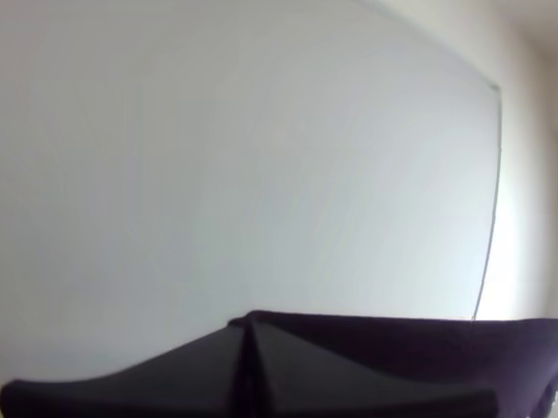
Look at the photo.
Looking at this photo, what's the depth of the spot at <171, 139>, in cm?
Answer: From where the picture was taken, the spot at <171, 139> is about 60.7 cm away.
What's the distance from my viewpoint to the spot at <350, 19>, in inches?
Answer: The estimated depth of the spot at <350, 19> from the camera is 30.4 in.
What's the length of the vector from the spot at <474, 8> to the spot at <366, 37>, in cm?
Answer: The 3D distance between the spot at <474, 8> and the spot at <366, 37> comes to 63.7 cm.
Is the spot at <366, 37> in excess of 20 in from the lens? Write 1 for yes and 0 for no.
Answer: 1
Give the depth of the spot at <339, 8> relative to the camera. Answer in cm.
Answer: In camera coordinates, the spot at <339, 8> has a depth of 75.7 cm.
